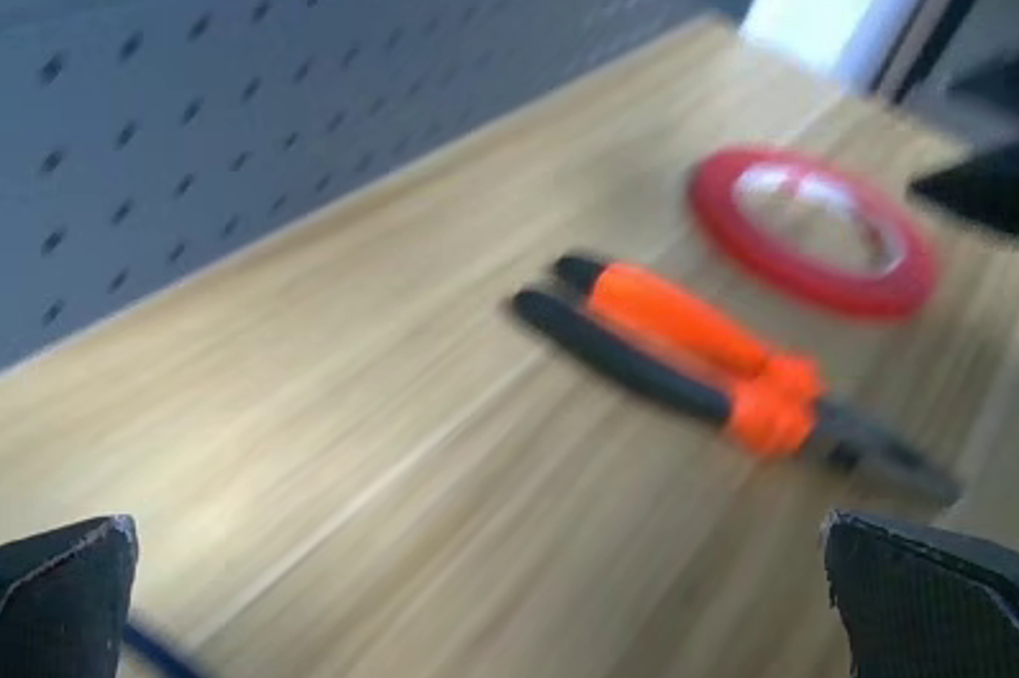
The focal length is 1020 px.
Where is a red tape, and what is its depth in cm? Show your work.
Pixel: (887, 292)
Edges: (695, 171), (933, 290)
Size in pixels = sqrt((933 - 695)^2 + (290 - 171)^2) = 266 px
Physical size: about 11.4 cm
Distance from the camera = focal length * physical size / size in pixels = 1020 * 11.4 / 266 = 43.7 cm
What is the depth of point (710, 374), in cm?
34.5
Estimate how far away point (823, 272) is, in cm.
41.5
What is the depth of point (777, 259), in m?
0.412
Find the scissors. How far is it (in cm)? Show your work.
Pixel: (631, 323)
Edges: (555, 282), (951, 503)
Size in pixels = sqrt((951 - 555)^2 + (503 - 282)^2) = 453 px
Physical size: about 15.2 cm
Distance from the camera = focal length * physical size / size in pixels = 1020 * 15.2 / 453 = 34.2 cm
